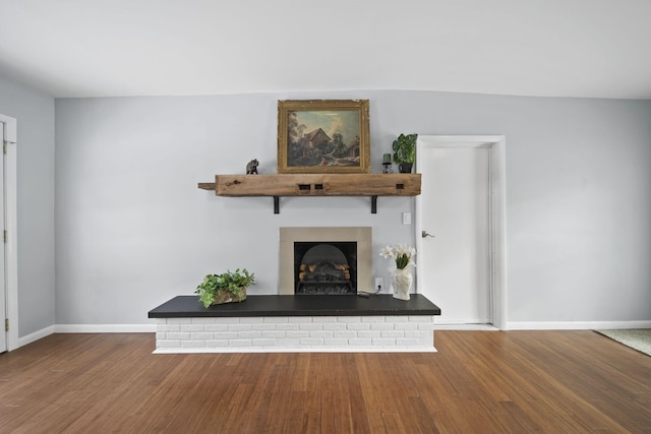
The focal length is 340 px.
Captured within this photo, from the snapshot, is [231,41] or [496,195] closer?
[231,41]

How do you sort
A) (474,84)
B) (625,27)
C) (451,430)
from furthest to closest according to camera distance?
(474,84) > (625,27) > (451,430)

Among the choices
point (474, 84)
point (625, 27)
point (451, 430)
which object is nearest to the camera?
point (451, 430)

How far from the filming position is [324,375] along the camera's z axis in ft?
7.99

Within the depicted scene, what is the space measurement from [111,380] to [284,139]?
2.39 m

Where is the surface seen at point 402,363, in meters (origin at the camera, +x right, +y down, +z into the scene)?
(0.59, 1.13, 2.64)

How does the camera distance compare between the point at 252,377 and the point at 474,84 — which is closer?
the point at 252,377

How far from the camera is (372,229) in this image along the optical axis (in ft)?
11.2

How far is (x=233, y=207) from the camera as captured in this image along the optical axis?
134 inches

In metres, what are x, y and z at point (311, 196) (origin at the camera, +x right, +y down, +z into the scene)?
(-0.13, -0.20, 3.33)

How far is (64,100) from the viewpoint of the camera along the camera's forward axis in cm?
343

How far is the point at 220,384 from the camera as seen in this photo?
232cm

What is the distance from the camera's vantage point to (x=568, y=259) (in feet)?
11.3

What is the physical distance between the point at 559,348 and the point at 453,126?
223cm

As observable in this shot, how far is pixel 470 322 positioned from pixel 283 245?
2089mm

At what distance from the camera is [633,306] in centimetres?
345

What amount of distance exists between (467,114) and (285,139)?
1842 mm

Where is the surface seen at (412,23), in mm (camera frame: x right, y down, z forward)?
(575, -1277, 2250)

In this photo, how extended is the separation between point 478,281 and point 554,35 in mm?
2255

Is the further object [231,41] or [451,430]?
[231,41]

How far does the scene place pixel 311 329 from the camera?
2885mm

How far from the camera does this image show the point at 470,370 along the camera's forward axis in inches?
99.4

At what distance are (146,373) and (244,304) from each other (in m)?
0.88
